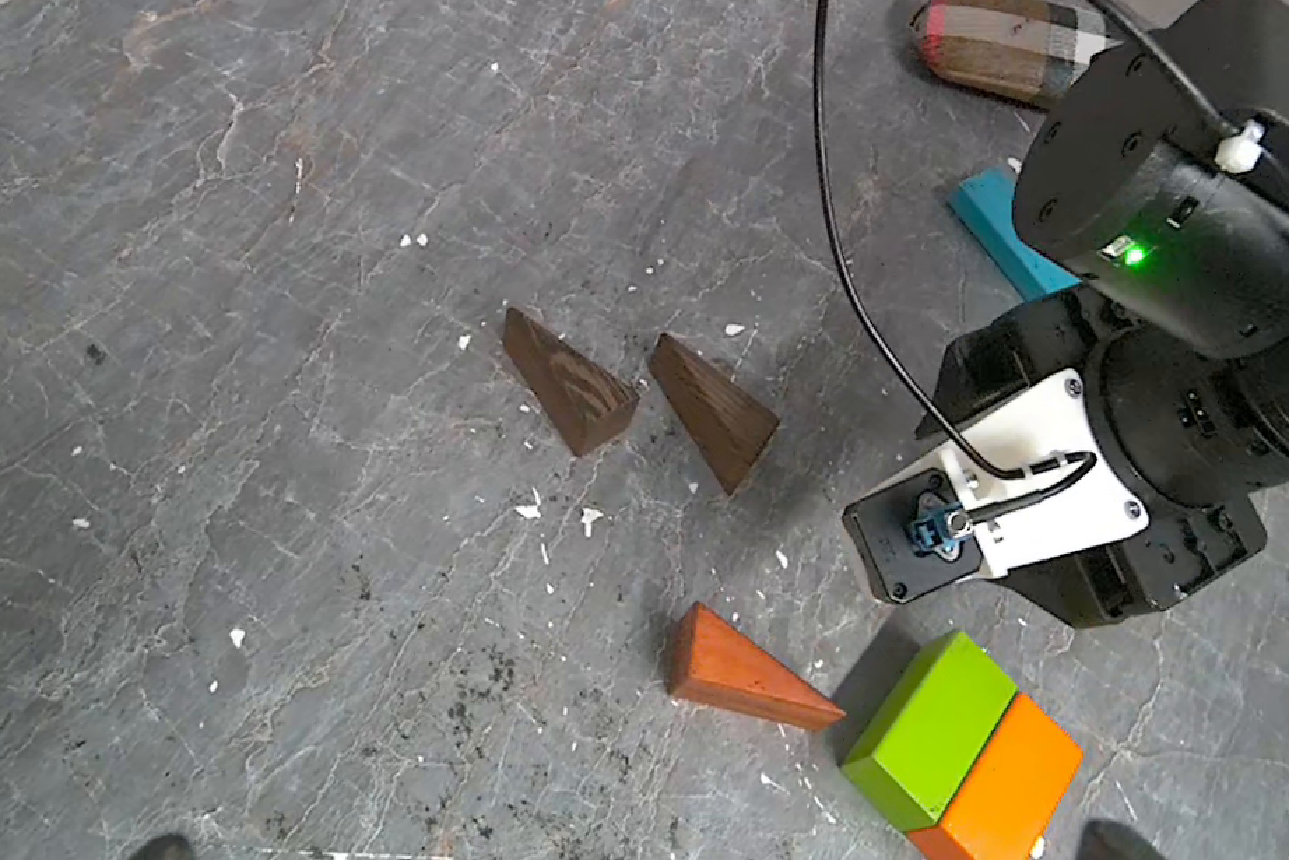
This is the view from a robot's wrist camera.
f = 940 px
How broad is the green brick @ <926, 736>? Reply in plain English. I'd say 3.6 cm.
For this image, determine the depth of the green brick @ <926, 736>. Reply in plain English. I'd say 32.9 cm.
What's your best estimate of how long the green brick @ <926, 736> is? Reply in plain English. close to 6.6 cm
